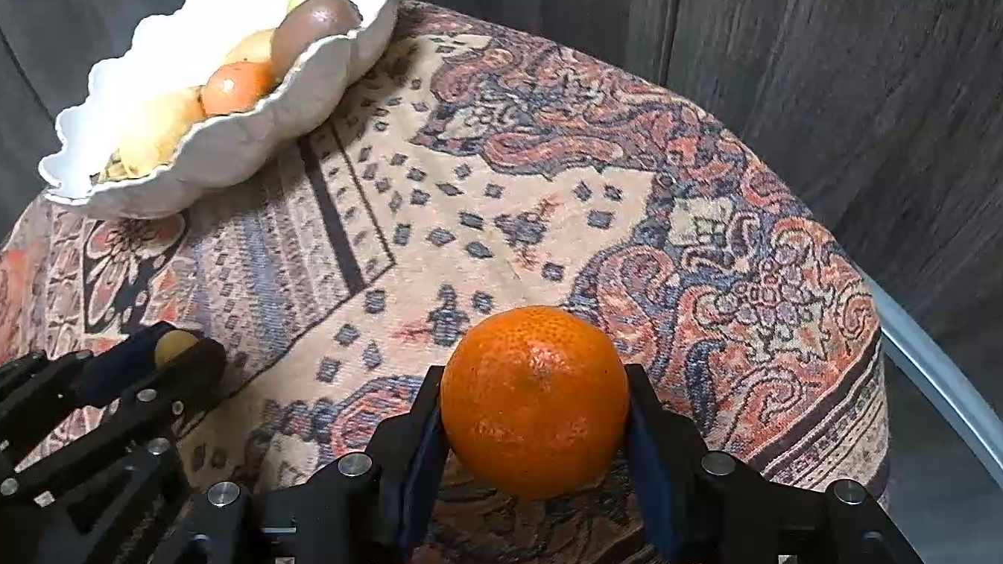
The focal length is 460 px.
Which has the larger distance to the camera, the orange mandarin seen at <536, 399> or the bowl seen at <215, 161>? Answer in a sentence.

Of the orange mandarin seen at <536, 399> and the bowl seen at <215, 161>, the one sitting further away is the bowl.

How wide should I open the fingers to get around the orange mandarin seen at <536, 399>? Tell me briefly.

The orange mandarin seen at <536, 399> is roughly 4.2 centimeters across.

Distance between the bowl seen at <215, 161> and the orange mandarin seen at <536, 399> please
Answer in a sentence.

The segment joining the bowl seen at <215, 161> and the orange mandarin seen at <536, 399> has a length of 18.2 centimeters.

